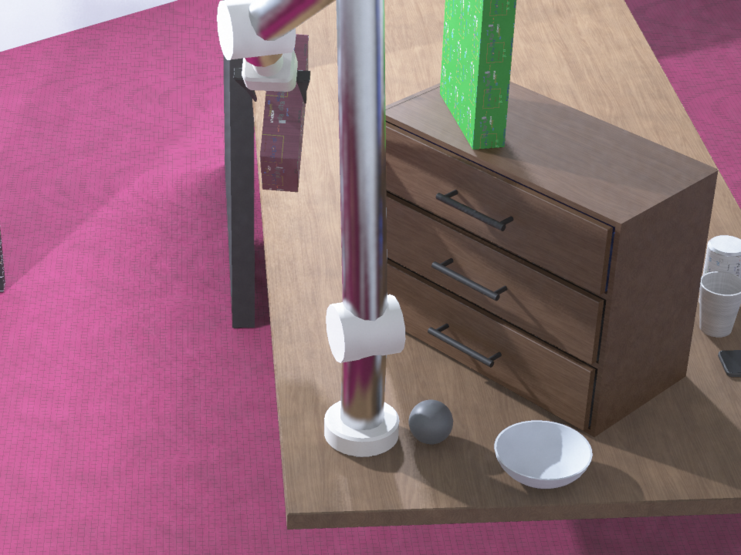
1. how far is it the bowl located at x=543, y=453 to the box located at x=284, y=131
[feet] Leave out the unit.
2.1
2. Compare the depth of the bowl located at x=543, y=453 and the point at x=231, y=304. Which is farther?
point at x=231, y=304
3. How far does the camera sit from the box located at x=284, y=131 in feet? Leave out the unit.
8.9
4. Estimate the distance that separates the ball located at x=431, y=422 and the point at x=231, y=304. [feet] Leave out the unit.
5.2
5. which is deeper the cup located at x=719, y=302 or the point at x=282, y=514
point at x=282, y=514
